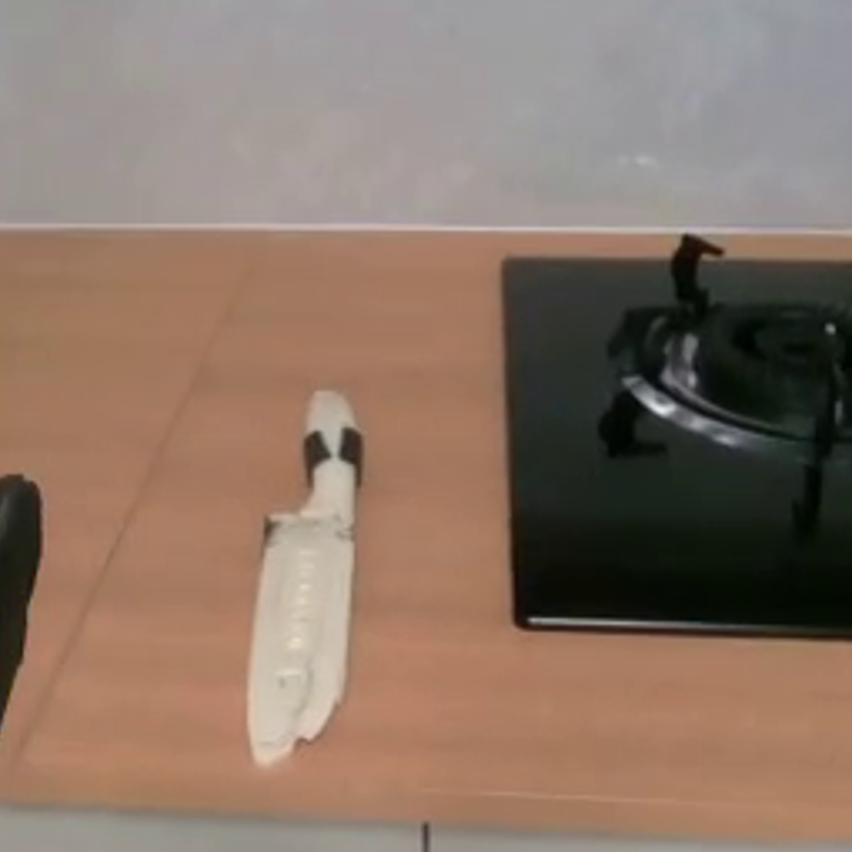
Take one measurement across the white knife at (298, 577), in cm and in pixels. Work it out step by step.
Real size ≈ 4.0 cm
Edges: (263, 575), (353, 582)
Size in pixels = √((353 - 263)² + (582 - 575)²) = 90 px
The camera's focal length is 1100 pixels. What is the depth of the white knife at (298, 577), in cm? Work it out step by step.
Depth = focal length · real size / size in pixels = 1100 · 4.0 / 90 = 48.9 cm
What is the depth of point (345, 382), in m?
0.632
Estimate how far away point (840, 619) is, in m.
0.473
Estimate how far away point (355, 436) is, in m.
0.562
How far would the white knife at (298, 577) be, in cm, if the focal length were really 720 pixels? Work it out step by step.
Depth = focal length · real size / size in pixels = 720 · 4.0 / 90 = 32.0 cm
